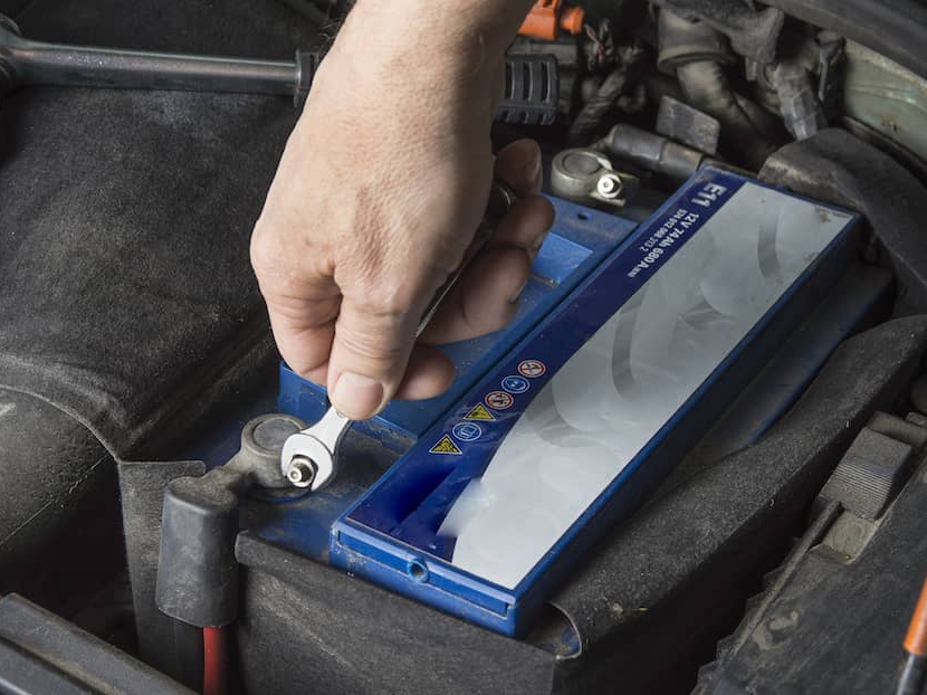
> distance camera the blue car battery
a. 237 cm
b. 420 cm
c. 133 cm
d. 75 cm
d.
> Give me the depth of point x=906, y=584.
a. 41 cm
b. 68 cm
b.
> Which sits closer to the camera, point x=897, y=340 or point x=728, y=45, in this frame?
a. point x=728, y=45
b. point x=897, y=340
b.
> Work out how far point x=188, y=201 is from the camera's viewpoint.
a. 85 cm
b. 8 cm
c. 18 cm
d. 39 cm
a.
